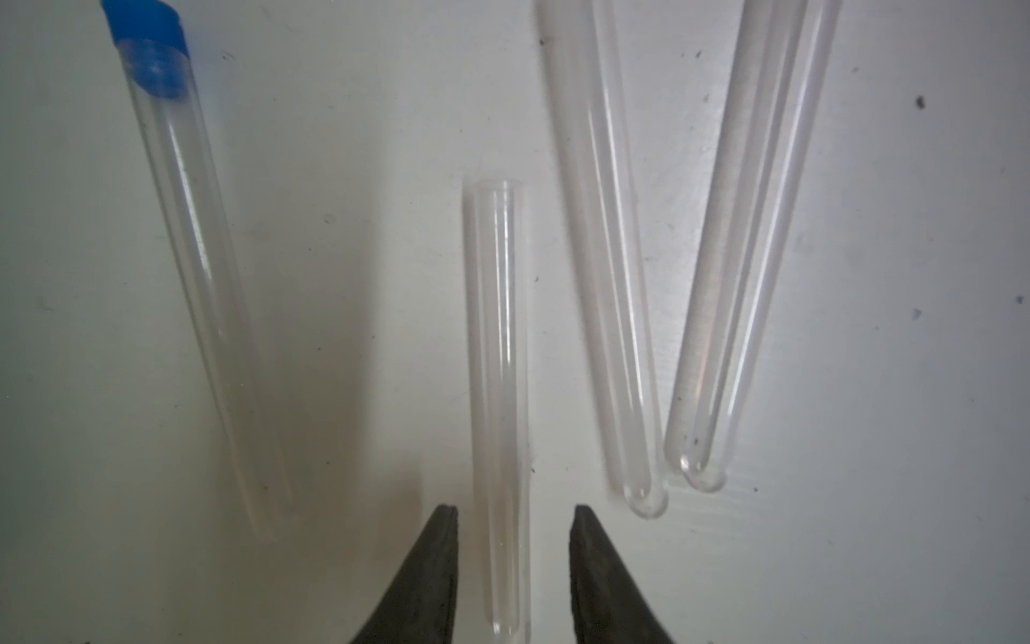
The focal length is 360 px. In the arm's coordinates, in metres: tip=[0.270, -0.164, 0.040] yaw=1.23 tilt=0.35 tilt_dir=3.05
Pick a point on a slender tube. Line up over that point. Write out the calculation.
Slender tube: at (495, 271)
Going straight down, the gripper lands at: (522, 467)
Error right in the image ≈ -0.008 m
Error up in the image ≈ 0.062 m
Image right, in the arm's axes = (cos(yaw), sin(yaw)) = (cos(1.23), sin(1.23)) = (0.334, 0.942)
Image up, in the arm's axes = (-sin(yaw), cos(yaw)) = (-0.942, 0.334)
Move = error right · image right + error up · image up = -0.008 · (0.334, 0.942) + 0.062 · (-0.942, 0.334) = (-0.061, 0.013) m
Target = tip + move = (0.270, -0.164) + (-0.061, 0.013) = (0.209, -0.151) m
Length of the move = √((-0.061)² + 0.013²) = 0.062 m
Already lined up (within 0.02 m)? 0.062 ≥ 0.02, so no
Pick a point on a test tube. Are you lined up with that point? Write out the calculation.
Test tube: at (148, 36)
Going straight down, the gripper lands at: (522, 467)
Error right in the image ≈ -0.103 m
Error up in the image ≈ 0.124 m
Image right, in the arm's axes = (cos(yaw), sin(yaw)) = (cos(1.23), sin(1.23)) = (0.334, 0.942)
Image up, in the arm's axes = (-sin(yaw), cos(yaw)) = (-0.942, 0.334)
Move = error right · image right + error up · image up = -0.103 · (0.334, 0.942) + 0.124 · (-0.942, 0.334) = (-0.151, -0.056) m
Target = tip + move = (0.270, -0.164) + (-0.151, -0.056) = (0.119, -0.220) m
Length of the move = √((-0.151)² + (-0.056)²) = 0.161 m
Lined up (within 0.02 m)? 0.161 ≥ 0.02, so no
